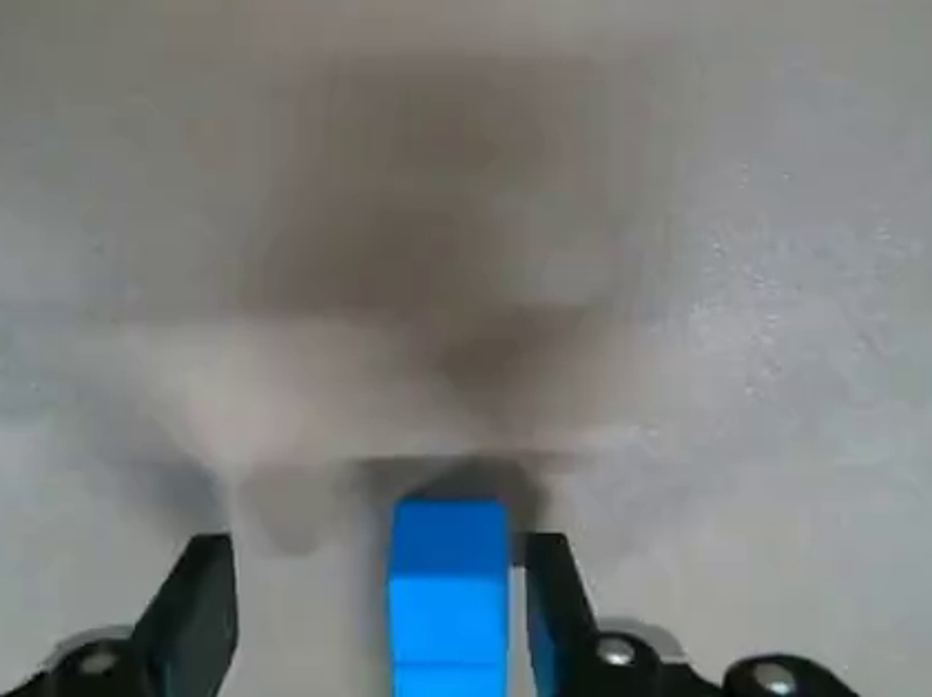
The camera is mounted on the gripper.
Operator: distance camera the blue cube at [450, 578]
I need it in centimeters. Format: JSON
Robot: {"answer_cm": 13.0}
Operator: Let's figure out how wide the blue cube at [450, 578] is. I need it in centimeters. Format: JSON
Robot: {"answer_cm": 1.8}
